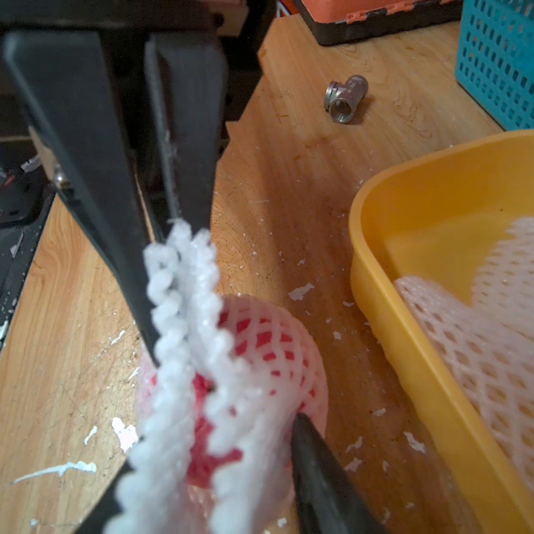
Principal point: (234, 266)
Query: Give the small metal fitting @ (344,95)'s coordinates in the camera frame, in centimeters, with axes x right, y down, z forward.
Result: [11.8, -15.8, 30.7]
